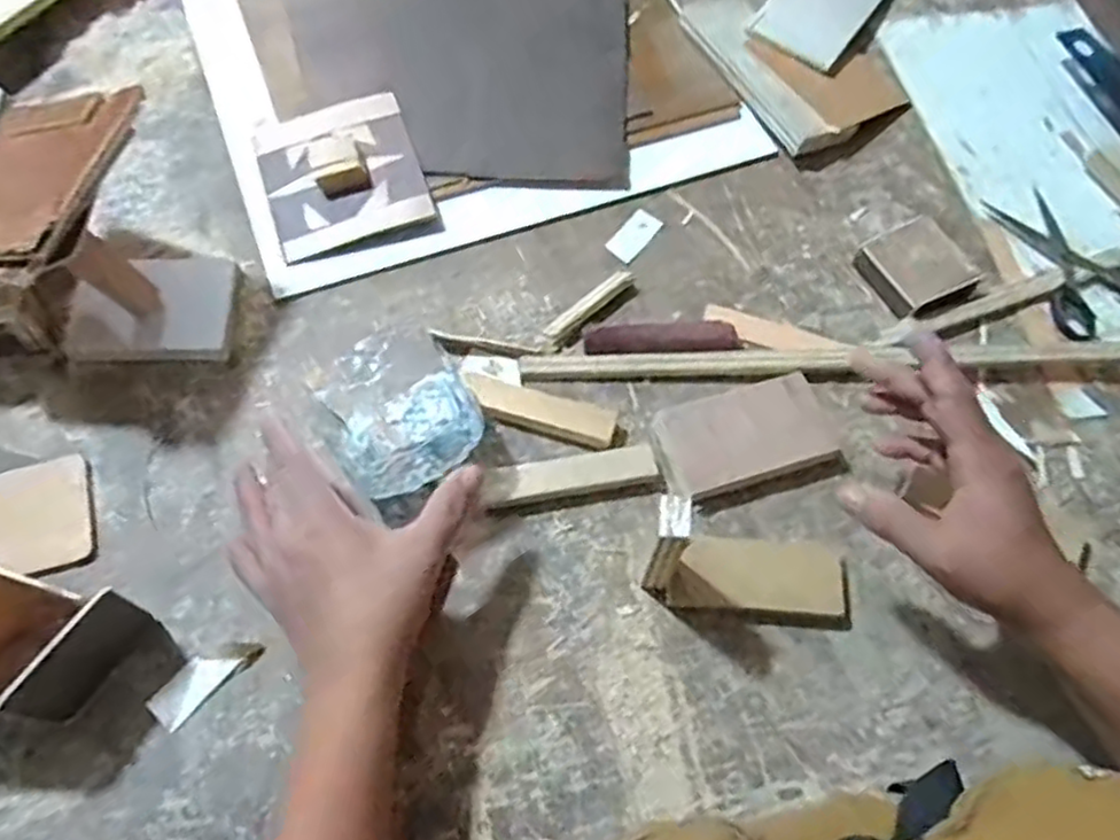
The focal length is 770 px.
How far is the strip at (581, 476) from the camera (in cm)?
48.4
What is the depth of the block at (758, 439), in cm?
50.0
